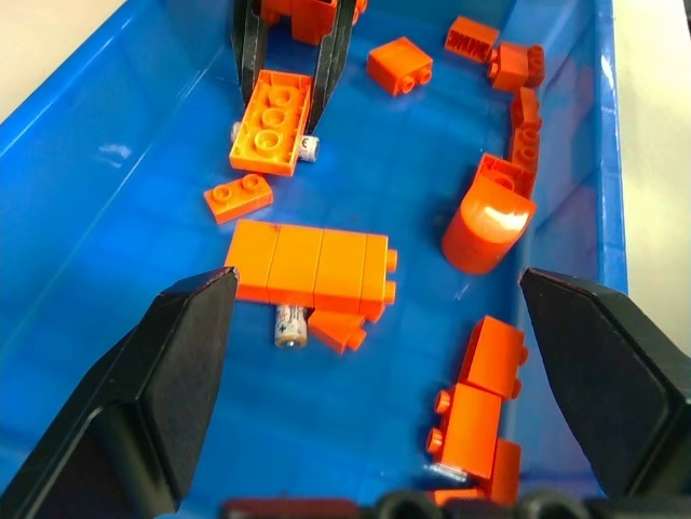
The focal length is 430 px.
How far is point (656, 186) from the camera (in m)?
0.254
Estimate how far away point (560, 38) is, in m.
0.267
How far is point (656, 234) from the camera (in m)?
0.236
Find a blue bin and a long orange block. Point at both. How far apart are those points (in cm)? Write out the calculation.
Blue bin: pixel (111, 154), depth ~ 19.7 cm
Long orange block: pixel (464, 442), depth ~ 15.4 cm
Difference in the image plane ~ 19.1 cm
Depth difference = 19.7 - 15.4 = 4.3 cm
Total distance = sqrt(difference in the image plane**2 + depth difference**2) = sqrt(19.1**2 + 4.3**2) = 19.6 cm
